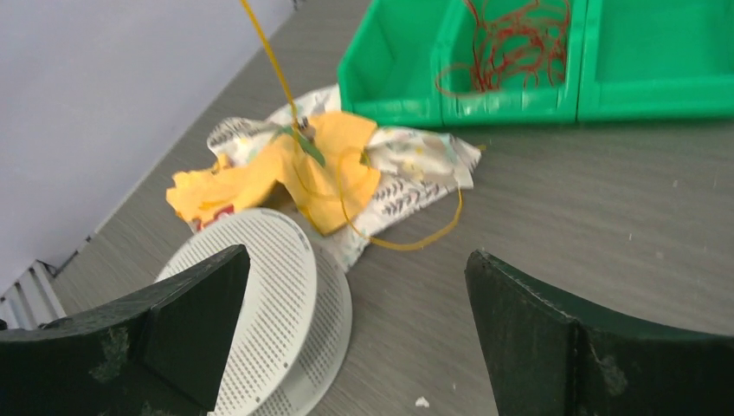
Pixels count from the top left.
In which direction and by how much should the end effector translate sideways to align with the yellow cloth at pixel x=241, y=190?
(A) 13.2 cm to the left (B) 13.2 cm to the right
A
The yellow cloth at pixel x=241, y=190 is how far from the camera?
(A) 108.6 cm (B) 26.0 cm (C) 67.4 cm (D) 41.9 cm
D
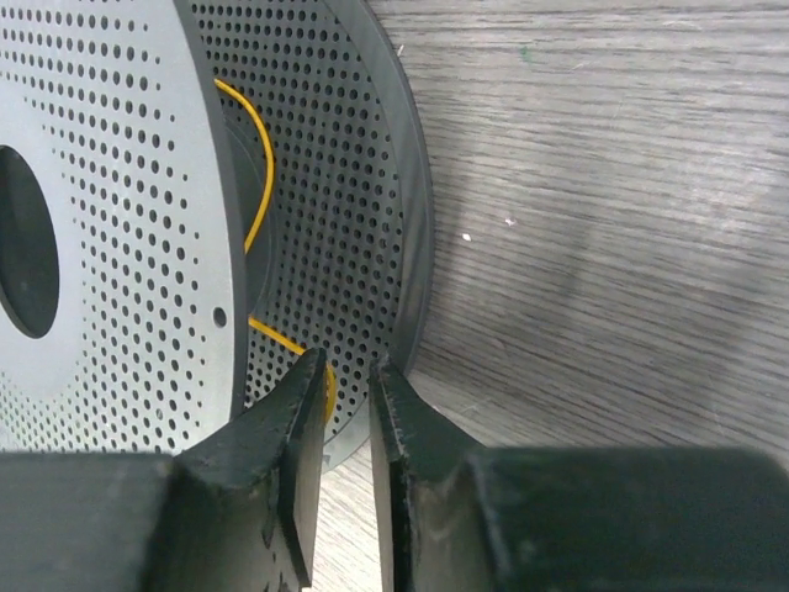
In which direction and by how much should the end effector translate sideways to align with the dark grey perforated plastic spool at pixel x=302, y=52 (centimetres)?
1.2 cm to the left
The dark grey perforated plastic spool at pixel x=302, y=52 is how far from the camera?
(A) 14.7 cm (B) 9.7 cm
A
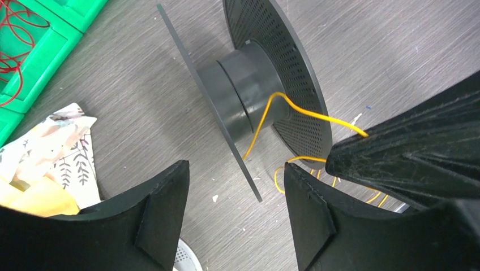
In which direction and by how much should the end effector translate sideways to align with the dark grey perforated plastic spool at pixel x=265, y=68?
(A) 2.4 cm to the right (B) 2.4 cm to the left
A
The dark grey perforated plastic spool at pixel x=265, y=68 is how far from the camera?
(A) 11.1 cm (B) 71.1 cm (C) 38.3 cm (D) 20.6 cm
D
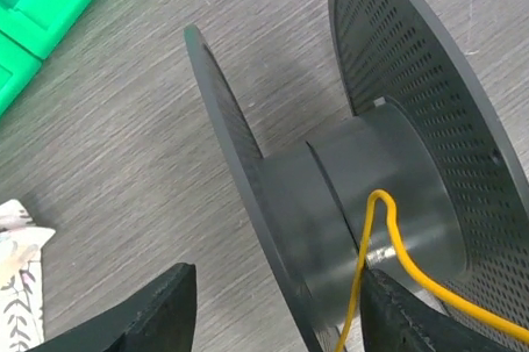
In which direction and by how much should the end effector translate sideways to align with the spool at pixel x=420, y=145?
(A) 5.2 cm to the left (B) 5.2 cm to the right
B
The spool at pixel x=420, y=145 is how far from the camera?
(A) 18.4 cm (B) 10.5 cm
A
